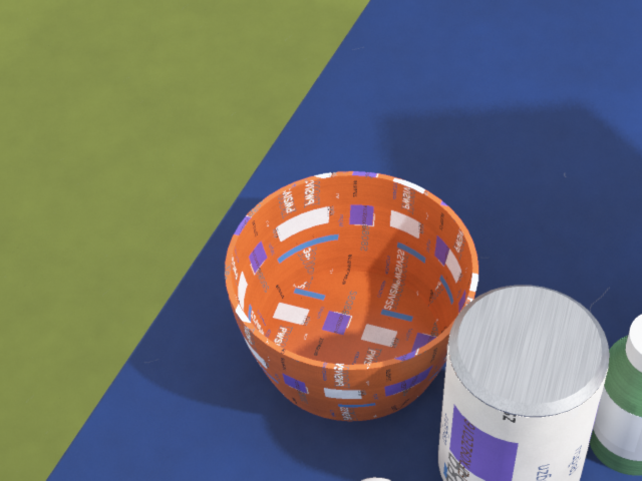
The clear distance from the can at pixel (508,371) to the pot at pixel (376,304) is 10 millimetres.
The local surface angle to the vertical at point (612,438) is 0 deg.
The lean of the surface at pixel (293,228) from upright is 12 deg.
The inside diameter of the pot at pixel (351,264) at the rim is 125 millimetres.
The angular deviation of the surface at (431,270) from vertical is 15 deg.
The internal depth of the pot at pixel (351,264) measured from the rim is 67 millimetres.
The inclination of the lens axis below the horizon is 50 deg.
